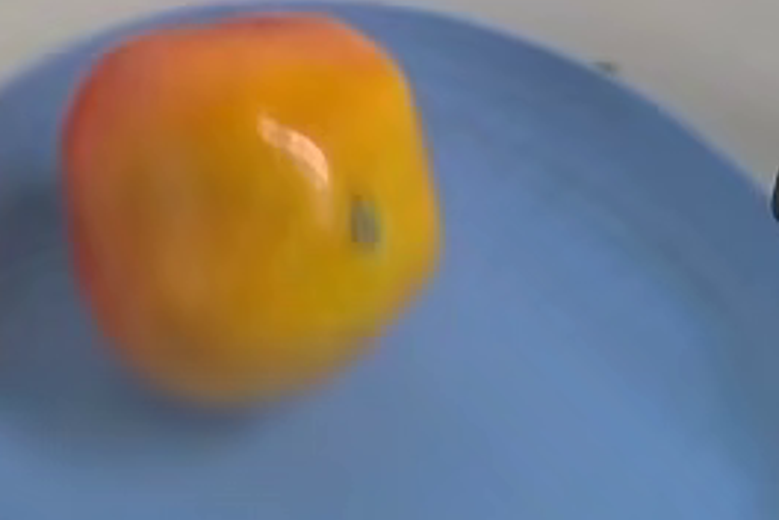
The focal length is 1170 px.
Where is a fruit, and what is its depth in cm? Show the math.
Location: (249, 196)
Edges: (220, 23), (282, 393)
Apparent size = sqrt((282 - 220)**2 + (393 - 23)**2) = 375 px
True size ~ 6.3 cm
Distance from the camera = focal length * true size / apparent size = 1170 * 6.3 / 375 = 19.7 cm
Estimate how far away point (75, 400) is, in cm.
20.9
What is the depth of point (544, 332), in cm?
23.6
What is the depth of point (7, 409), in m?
0.20
